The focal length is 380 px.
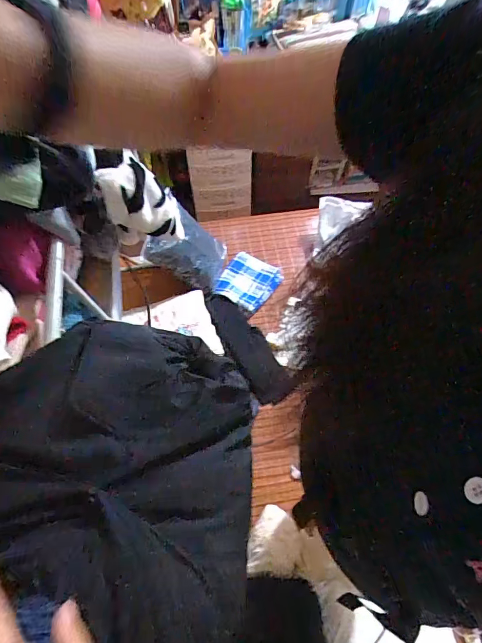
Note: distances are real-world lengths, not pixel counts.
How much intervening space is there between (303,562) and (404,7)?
2.06 metres

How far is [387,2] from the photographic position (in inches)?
58.48

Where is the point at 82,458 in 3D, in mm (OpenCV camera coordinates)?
(-148, 128, 356)

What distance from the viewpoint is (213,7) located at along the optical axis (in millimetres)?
1334

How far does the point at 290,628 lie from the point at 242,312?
1.02 meters

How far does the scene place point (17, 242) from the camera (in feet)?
1.56

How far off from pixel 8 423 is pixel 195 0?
1.68m

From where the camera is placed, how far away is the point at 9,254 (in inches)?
18.58

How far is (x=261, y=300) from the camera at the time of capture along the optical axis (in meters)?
1.57

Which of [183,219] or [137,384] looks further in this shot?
[183,219]

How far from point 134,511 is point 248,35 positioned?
63.90 inches

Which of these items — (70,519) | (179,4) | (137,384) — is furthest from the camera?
(179,4)

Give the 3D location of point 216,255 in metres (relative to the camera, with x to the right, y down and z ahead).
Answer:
(-0.102, -0.277, 1.607)

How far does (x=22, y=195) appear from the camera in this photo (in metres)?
0.36

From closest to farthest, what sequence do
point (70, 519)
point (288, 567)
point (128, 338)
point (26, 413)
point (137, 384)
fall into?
point (70, 519), point (26, 413), point (137, 384), point (128, 338), point (288, 567)

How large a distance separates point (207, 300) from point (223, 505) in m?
1.19

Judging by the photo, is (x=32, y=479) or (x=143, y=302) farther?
(x=143, y=302)

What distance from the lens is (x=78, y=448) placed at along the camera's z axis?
36.0 centimetres

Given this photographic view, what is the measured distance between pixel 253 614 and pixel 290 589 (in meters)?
0.12

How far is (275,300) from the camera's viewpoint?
1580 millimetres

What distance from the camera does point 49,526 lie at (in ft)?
1.07

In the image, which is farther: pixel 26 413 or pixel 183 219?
pixel 183 219

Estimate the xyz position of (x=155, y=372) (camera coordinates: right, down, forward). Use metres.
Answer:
(-0.095, 0.056, 0.428)
